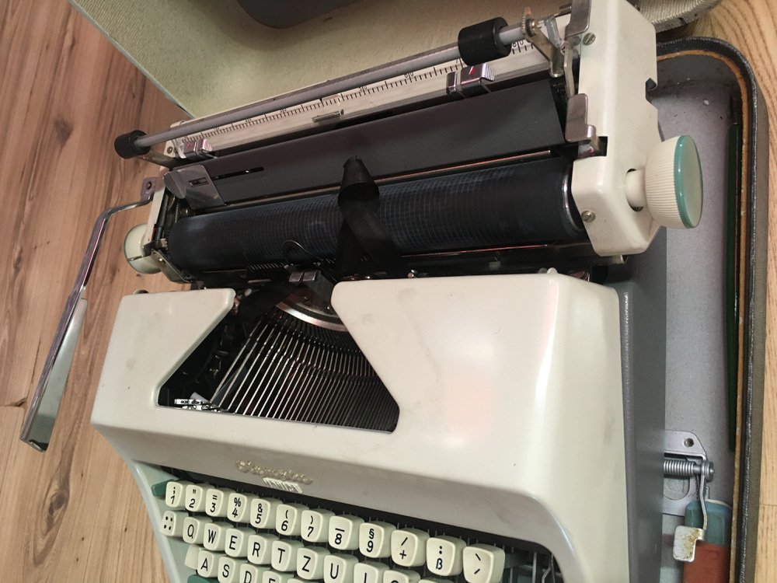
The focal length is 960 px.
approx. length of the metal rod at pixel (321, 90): 9 inches
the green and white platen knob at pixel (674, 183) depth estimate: 17 inches
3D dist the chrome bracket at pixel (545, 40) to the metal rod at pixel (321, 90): 5 inches
